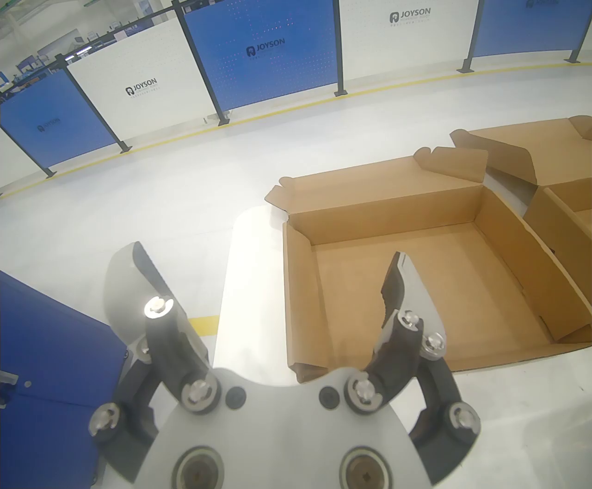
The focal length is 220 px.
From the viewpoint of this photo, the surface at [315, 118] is 2.4 metres away.
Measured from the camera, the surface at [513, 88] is 2.0 metres away.
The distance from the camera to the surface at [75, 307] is 1.4 metres.
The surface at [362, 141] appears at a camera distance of 1.9 metres.
